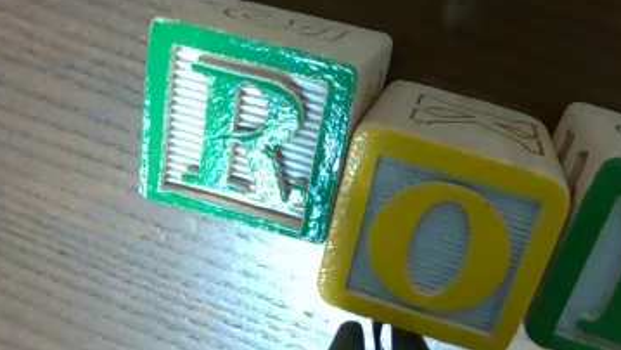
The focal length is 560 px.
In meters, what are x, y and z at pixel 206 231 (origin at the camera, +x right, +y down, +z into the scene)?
(-0.022, 0.012, 0.124)

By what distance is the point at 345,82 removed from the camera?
2.87 inches

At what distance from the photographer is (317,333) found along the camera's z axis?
125 mm

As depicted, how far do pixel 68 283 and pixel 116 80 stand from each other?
2.11 inches

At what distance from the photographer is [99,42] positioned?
115 mm

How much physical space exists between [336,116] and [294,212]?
1.6 cm

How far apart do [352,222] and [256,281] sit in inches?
2.12

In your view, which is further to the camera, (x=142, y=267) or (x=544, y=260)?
(x=142, y=267)

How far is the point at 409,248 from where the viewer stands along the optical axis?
76 millimetres

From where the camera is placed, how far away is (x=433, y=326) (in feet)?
0.26

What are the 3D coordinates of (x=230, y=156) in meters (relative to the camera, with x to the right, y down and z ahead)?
(-0.011, -0.003, 0.081)

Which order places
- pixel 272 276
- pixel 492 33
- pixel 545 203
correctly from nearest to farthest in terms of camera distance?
pixel 545 203
pixel 492 33
pixel 272 276

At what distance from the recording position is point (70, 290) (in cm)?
14.0

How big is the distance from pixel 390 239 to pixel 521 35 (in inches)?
1.73

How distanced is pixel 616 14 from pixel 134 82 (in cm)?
9.0

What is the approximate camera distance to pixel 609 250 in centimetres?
7.0

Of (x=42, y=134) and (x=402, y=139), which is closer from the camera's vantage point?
(x=402, y=139)

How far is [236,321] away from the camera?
5.12 inches

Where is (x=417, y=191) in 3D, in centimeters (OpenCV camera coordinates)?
(1.4, 0.2, 7.3)

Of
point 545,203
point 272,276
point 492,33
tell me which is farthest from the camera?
point 272,276

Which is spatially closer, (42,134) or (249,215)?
(249,215)

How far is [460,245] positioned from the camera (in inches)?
2.89
